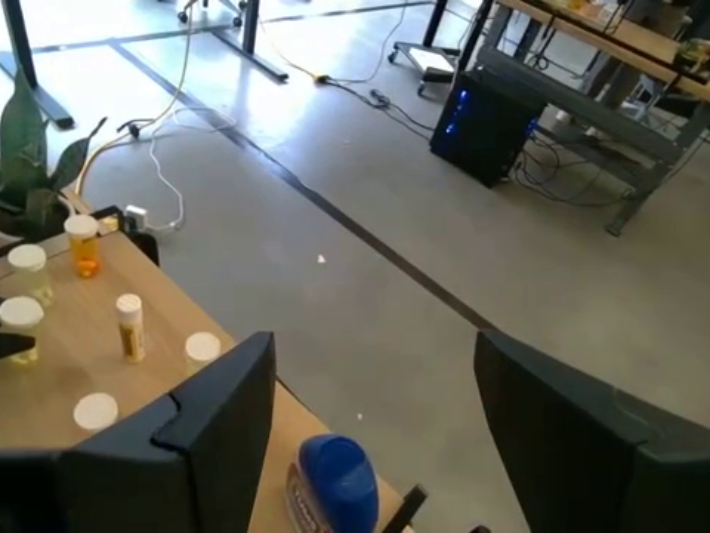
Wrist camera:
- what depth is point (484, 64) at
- 2.91 m
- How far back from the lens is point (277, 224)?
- 2.12 m
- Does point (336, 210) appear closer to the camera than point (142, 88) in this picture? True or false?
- True
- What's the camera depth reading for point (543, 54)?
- 3.03 m
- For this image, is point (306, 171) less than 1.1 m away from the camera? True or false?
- False
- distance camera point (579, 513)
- 0.07 m
